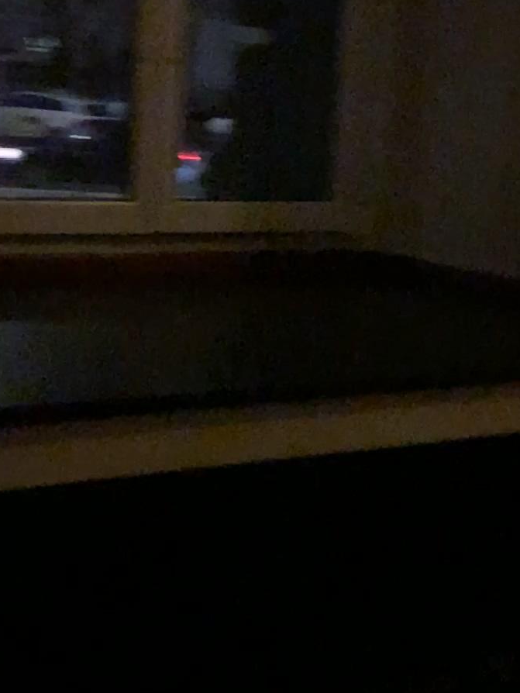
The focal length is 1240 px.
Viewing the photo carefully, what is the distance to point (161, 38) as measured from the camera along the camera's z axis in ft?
9.20

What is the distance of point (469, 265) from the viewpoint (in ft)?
9.51

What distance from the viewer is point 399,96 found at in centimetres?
301

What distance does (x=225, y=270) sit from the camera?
9.91 ft

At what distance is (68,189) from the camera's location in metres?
2.86

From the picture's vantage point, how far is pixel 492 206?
112 inches

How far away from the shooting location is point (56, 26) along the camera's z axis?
274 centimetres
